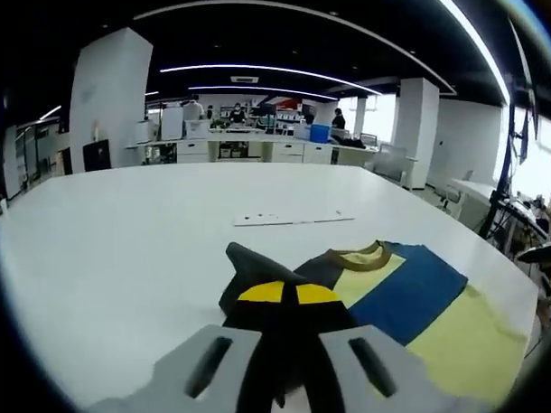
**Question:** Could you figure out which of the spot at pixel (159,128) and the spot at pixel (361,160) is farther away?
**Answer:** It would be the spot at pixel (361,160).

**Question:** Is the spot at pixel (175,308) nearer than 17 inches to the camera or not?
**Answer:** Yes.

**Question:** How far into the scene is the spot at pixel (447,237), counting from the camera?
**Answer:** It's about 14.4 inches away.

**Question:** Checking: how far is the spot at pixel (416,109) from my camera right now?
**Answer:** Estimated at 115.0 inches.

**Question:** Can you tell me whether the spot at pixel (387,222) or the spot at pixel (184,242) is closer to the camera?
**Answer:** I'd say the spot at pixel (184,242).

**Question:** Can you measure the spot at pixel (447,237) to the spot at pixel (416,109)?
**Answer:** They're about 167.8 inches apart.

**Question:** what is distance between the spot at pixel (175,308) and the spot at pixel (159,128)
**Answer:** About 94.3 inches, straight-line.

